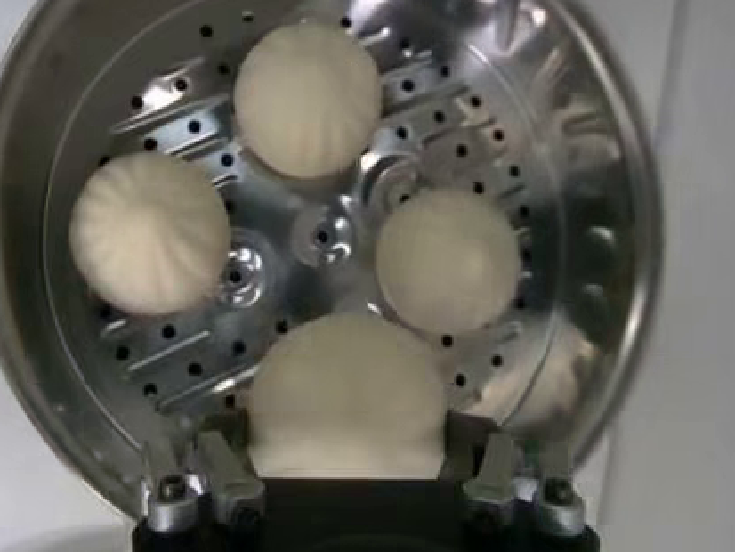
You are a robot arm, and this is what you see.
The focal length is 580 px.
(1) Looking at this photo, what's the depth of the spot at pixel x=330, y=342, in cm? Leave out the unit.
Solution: 22.6
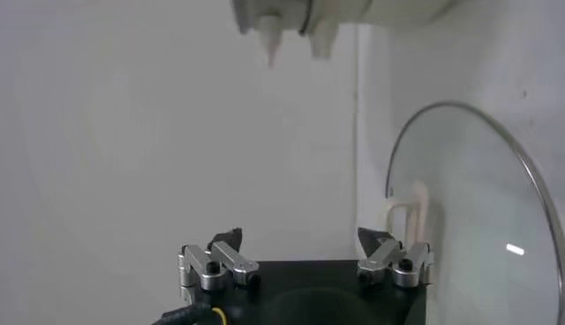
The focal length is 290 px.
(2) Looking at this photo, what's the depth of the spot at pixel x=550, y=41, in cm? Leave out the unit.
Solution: 19.9
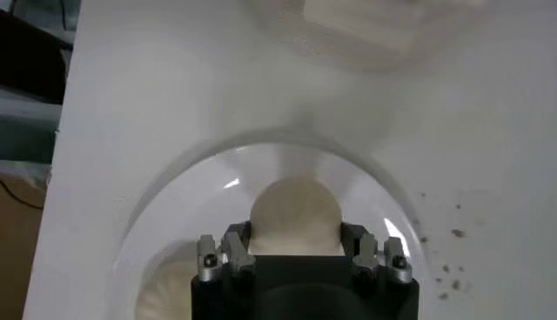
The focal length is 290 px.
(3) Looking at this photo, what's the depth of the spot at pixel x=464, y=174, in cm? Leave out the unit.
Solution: 33.2
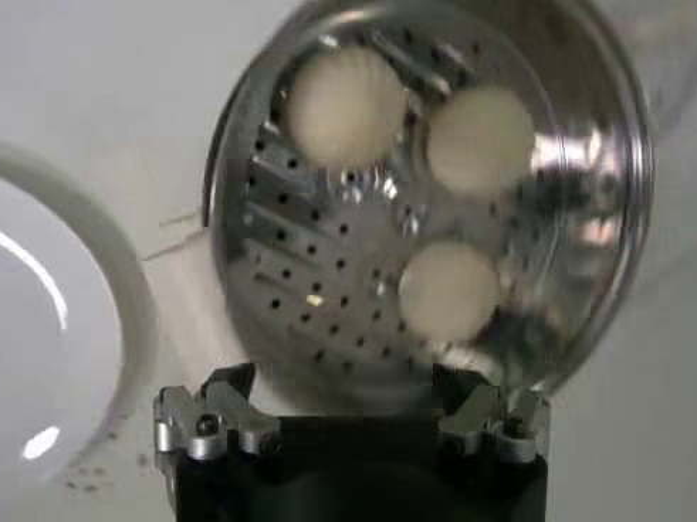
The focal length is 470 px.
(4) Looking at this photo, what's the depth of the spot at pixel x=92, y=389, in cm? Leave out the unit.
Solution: 42.0
